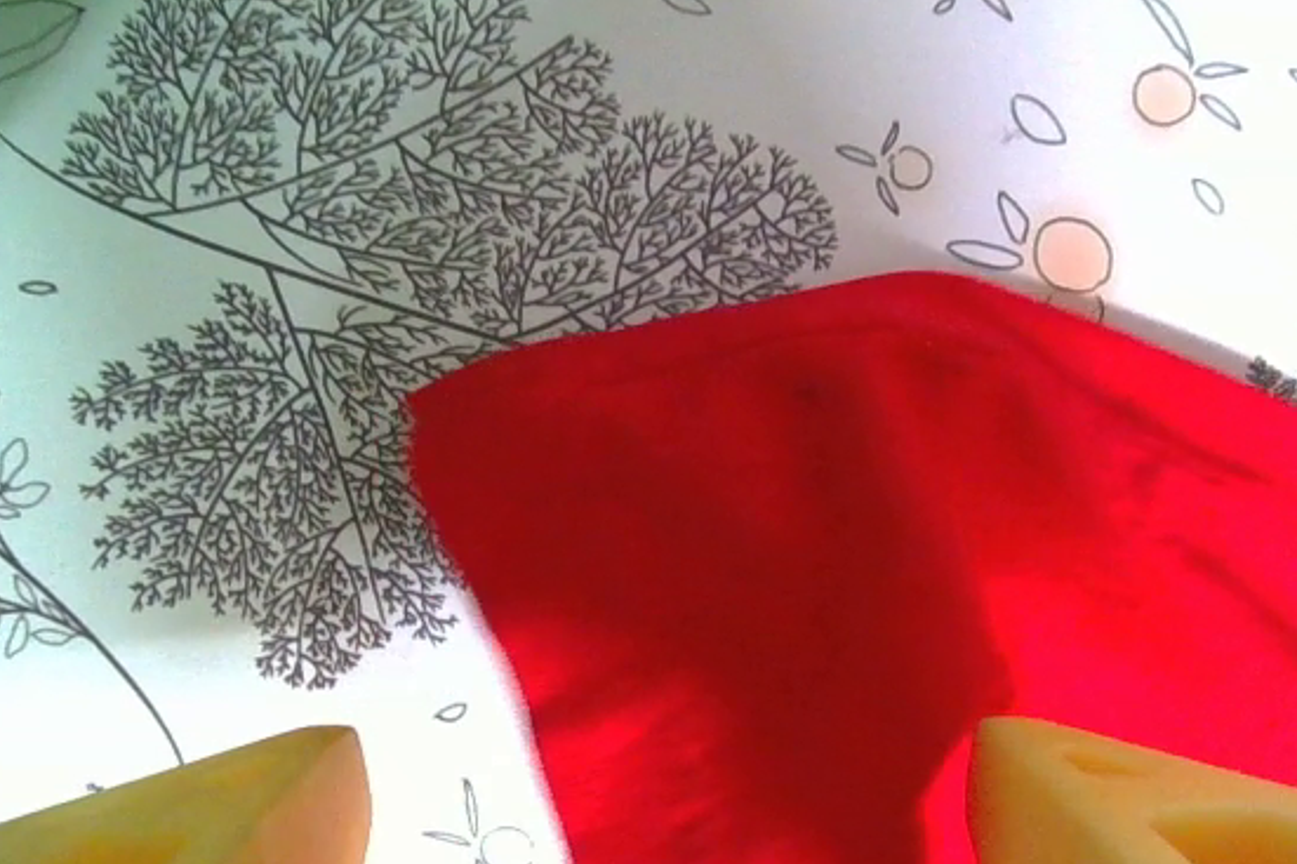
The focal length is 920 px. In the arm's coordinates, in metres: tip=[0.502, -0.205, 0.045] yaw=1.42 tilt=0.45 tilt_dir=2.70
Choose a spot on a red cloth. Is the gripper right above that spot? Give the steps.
Red cloth: pixel (770, 542)
Going straight down, the gripper lands at: (643, 697)
Error right in the picture: about 0.016 m
Error up in the picture: about 0.020 m
Picture right, in the arm's axes = (cos(yaw), sin(yaw)) = (cos(1.42), sin(1.42)) = (0.150, 0.989)
Picture up, in the arm's axes = (-sin(yaw), cos(yaw)) = (-0.989, 0.150)
Move = error right * picture right + error up * picture up = 0.016 * (0.150, 0.989) + 0.020 * (-0.989, 0.150) = (-0.017, 0.019) m
Goal = tip + move = (0.502, -0.205) + (-0.017, 0.019) = (0.485, -0.186) m
Length of the move = sqrt((-0.017)^2 + 0.019^2) = 0.025 m
Lined up (within 0.02 m)? 0.025 >= 0.02, so no
